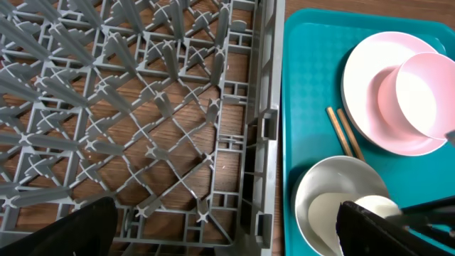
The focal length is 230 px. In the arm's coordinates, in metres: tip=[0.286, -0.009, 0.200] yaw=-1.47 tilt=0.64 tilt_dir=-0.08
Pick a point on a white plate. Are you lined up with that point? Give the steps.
White plate: pixel (370, 107)
Spot straight below the gripper: (205, 182)
Gap right in the image ≈ 0.236 m
Gap up in the image ≈ 0.109 m
Image right, in the arm's axes = (cos(yaw), sin(yaw)) = (cos(-1.47), sin(-1.47)) = (0.101, -0.995)
Image up, in the arm's axes = (-sin(yaw), cos(yaw)) = (0.995, 0.101)
Move = gap right × image right + gap up × image up = 0.236 × (0.101, -0.995) + 0.109 × (0.995, 0.101) = (0.132, -0.224) m
Target = tip + move = (0.286, -0.009) + (0.132, -0.224) = (0.418, -0.233) m
Length of the move = √(0.132² + (-0.224)²) = 0.260 m
Lined up (within 0.02 m)? 0.260 ≥ 0.02, so no
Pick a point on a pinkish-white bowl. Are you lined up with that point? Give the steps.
Pinkish-white bowl: pixel (426, 92)
Spot straight below the gripper: (205, 182)
Gap right in the image ≈ 0.335 m
Gap up in the image ≈ 0.136 m
Image right, in the arm's axes = (cos(yaw), sin(yaw)) = (cos(-1.47), sin(-1.47)) = (0.101, -0.995)
Image up, in the arm's axes = (-sin(yaw), cos(yaw)) = (0.995, 0.101)
Move = gap right × image right + gap up × image up = 0.335 × (0.101, -0.995) + 0.136 × (0.995, 0.101) = (0.169, -0.320) m
Target = tip + move = (0.286, -0.009) + (0.169, -0.320) = (0.455, -0.329) m
Length of the move = √(0.169² + (-0.320)²) = 0.362 m
Lined up (within 0.02 m)? 0.362 ≥ 0.02, so no
